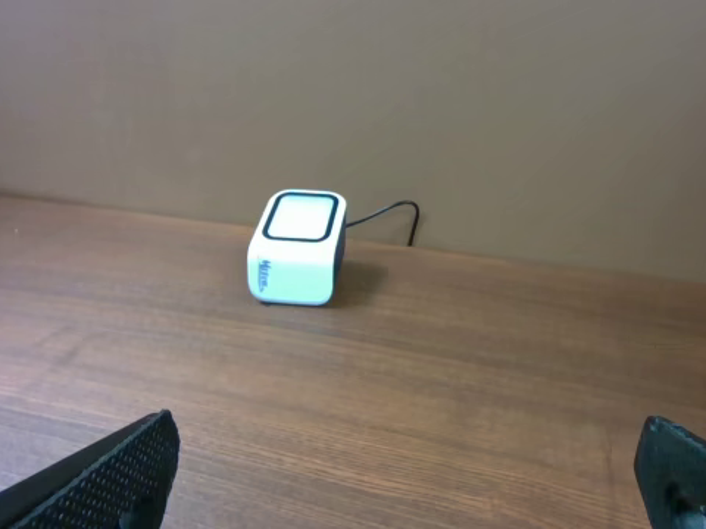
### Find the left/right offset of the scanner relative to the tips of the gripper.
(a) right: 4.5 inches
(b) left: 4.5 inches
(b) left: 4.5 inches

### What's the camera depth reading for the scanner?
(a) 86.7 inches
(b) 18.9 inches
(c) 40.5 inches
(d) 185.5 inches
(b) 18.9 inches

